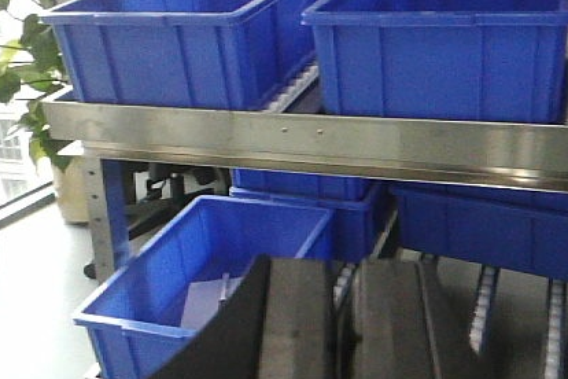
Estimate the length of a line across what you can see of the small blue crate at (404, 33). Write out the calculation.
Physical size ≈ 32.7 cm
Endpoints: (314, 33), (565, 33)
Size in pixels = 565 − 314 = 251 px
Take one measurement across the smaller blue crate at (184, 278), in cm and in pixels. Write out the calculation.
Physical size ≈ 50.4 cm
Endpoints: (91, 339), (300, 204)
Size in pixels = √((300 − 91)² + (339 − 204)²) = 249 px
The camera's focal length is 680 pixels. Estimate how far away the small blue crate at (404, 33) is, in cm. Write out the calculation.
Distance = focal length × physical size / size in pixels = 680 × 32.7 / 251 = 88.6 cm
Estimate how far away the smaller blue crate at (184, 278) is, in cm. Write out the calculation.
Distance = focal length × physical size / size in pixels = 680 × 50.4 / 249 = 137.6 cm
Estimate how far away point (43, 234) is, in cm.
218.8
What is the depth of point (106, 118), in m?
1.11
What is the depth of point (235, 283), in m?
1.52
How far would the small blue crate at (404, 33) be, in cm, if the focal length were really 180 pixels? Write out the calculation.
Distance = focal length × physical size / size in pixels = 180 × 32.7 / 251 = 23.5 cm
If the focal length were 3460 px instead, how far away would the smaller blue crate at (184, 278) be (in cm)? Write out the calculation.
Distance = focal length × physical size / size in pixels = 3460 × 50.4 / 249 = 700.3 cm
